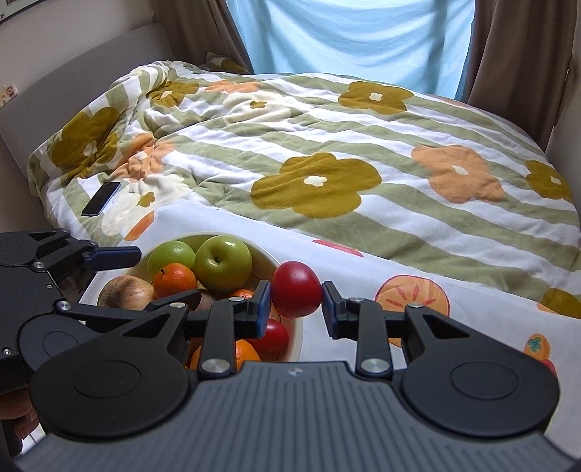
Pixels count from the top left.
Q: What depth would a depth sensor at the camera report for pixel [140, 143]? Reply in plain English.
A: About 798 millimeters from the camera.
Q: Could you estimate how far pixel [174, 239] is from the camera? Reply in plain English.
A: Close to 264 millimeters.
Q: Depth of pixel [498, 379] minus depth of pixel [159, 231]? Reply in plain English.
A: Just about -278 millimeters.
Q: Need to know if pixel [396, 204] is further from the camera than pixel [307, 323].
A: Yep
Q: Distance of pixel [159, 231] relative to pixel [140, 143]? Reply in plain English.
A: About 663 millimeters.
